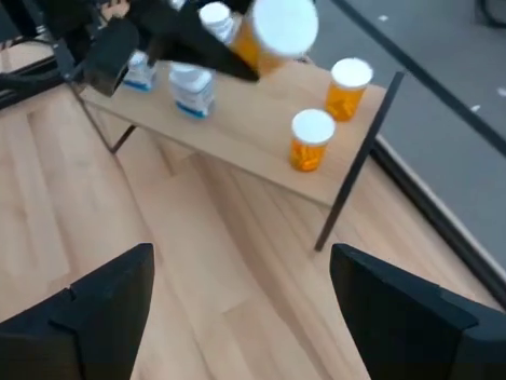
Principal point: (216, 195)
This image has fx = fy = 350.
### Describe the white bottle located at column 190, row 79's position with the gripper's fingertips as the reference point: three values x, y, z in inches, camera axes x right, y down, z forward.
(-1.5, -6.2, 12.1)

